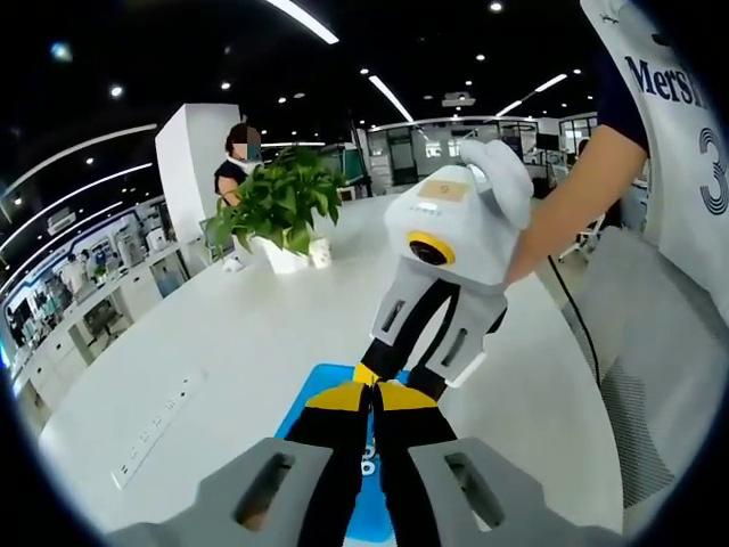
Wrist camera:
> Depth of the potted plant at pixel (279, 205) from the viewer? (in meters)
0.526m
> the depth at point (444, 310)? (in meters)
0.380m
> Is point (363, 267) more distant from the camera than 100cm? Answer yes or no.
no
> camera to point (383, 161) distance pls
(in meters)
5.166m
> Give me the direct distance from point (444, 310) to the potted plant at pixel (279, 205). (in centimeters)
42.9cm
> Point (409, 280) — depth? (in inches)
6.9in
